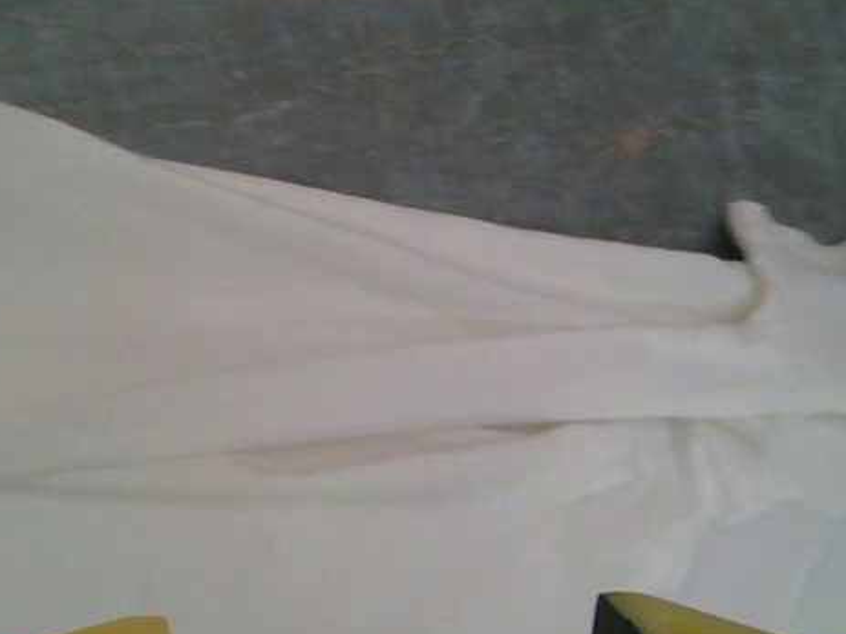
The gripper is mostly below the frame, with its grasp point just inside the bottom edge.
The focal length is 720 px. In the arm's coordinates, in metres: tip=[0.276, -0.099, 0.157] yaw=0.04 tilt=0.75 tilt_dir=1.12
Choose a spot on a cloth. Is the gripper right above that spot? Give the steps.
Cloth: at (357, 437)
Spot straight below the gripper: (200, 558)
Error right in the image: about 0.052 m
Error up in the image: about 0.040 m
Image right, in the arm's axes = (cos(yaw), sin(yaw)) = (cos(0.04), sin(0.04)) = (0.999, 0.040)
Image up, in the arm's axes = (-sin(yaw), cos(yaw)) = (-0.040, 0.999)
Move = error right * image right + error up * image up = 0.052 * (0.999, 0.040) + 0.040 * (-0.040, 0.999) = (0.050, 0.042) m
Target = tip + move = (0.276, -0.099) + (0.050, 0.042) = (0.326, -0.057) m
Distance to move = sqrt(0.050^2 + 0.042^2) = 0.065 m
Lined up (within 0.02 m)? 0.065 >= 0.02, so no
